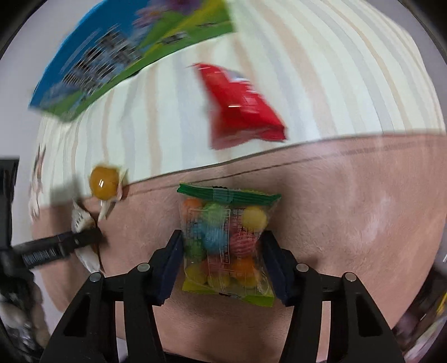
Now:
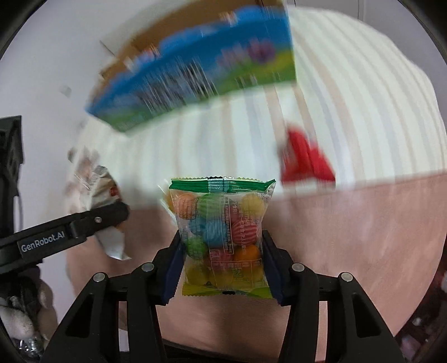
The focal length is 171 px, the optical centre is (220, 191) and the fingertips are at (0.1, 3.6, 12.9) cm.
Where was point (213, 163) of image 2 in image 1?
[136, 137]
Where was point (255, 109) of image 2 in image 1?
[183, 65]
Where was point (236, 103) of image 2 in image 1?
[163, 64]
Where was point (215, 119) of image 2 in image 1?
[140, 86]
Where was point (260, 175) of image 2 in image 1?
[187, 143]
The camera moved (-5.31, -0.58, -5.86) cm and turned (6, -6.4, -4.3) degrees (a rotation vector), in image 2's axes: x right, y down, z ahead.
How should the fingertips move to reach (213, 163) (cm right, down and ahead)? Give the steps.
In image 1: (136, 137)
Lens distortion: too large to triangulate
Estimated depth ≈ 22.2 cm
Right of the camera = (x − centre x) × depth / focal length = (213 − 220) × 22.2 / 171 = -0.9 cm
Down from the camera = (y − centre y) × depth / focal length = (163 − 191) × 22.2 / 171 = -3.6 cm
From the fingertips = (right, down, depth) − fingertips = (-0.9, -3.6, 22.2) − (0.1, 3.6, 12.9) = (-1.0, -7.2, 9.3) cm
Between the fingers? no
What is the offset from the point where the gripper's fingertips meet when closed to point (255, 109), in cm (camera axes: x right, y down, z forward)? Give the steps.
In image 1: (183, 65)
Lens distortion: too large to triangulate
Estimated depth ≈ 21.2 cm
Right of the camera ≈ 4.9 cm
Down from the camera ≈ -11.4 cm
From the fingertips = (right, down, depth) − fingertips = (4.9, -11.4, 21.2) − (0.1, 3.6, 12.9) = (4.8, -15.0, 8.3) cm
Between the fingers? no
